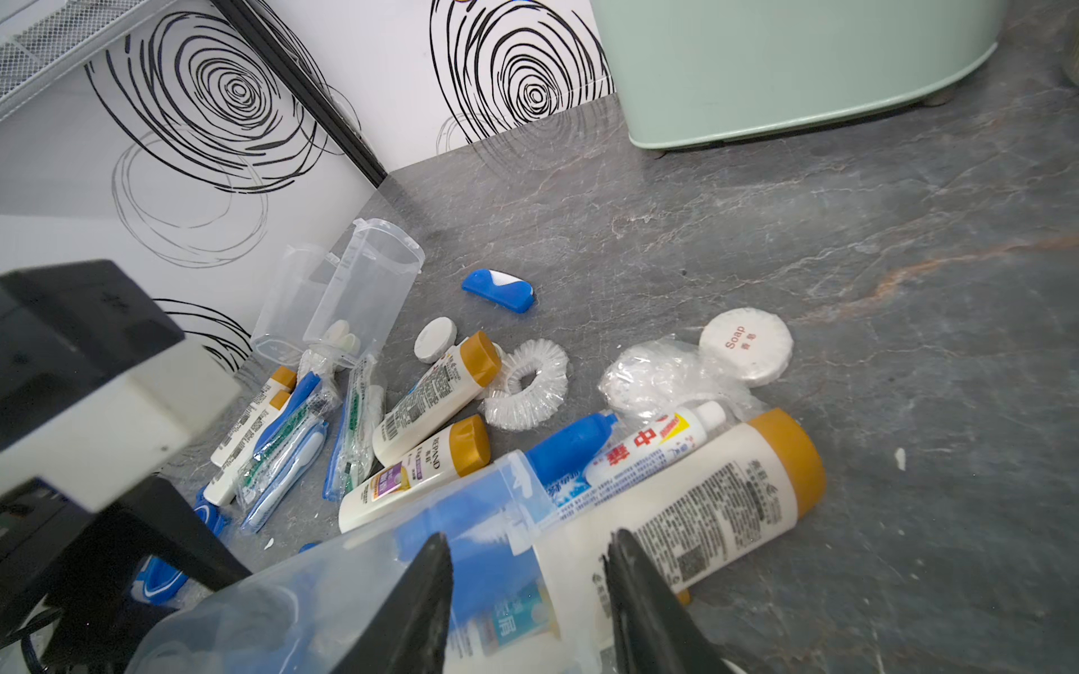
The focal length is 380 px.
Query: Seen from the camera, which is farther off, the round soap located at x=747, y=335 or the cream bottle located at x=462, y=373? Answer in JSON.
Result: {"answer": "cream bottle"}
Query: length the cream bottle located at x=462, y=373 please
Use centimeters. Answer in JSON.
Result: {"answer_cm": 12.2}
